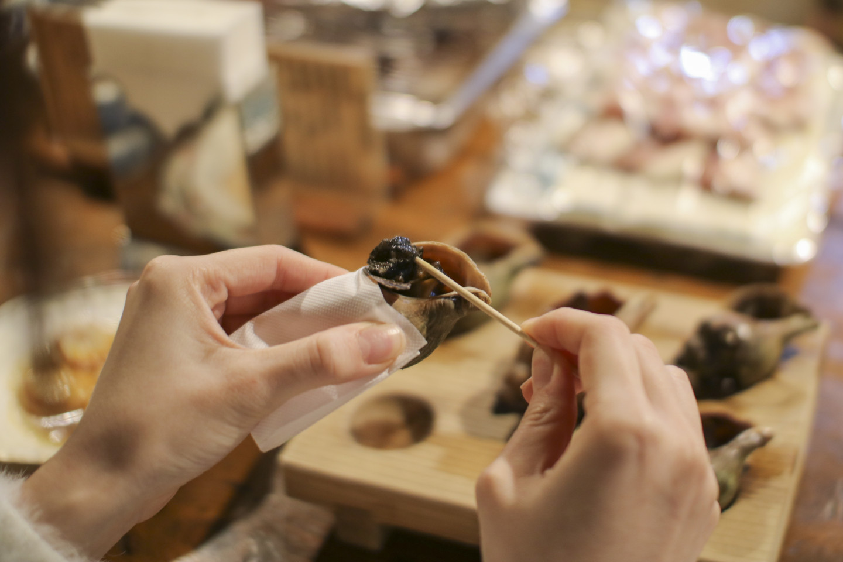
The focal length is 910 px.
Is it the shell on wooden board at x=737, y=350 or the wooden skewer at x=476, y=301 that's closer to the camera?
The wooden skewer.
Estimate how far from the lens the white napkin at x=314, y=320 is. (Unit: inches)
15.3 in.
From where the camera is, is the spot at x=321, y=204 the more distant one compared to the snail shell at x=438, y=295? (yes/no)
Yes.
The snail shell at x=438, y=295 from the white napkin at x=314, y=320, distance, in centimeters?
5.4 cm.
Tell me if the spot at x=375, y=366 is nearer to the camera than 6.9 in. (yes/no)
No.
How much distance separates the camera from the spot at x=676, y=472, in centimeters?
33.2 cm.
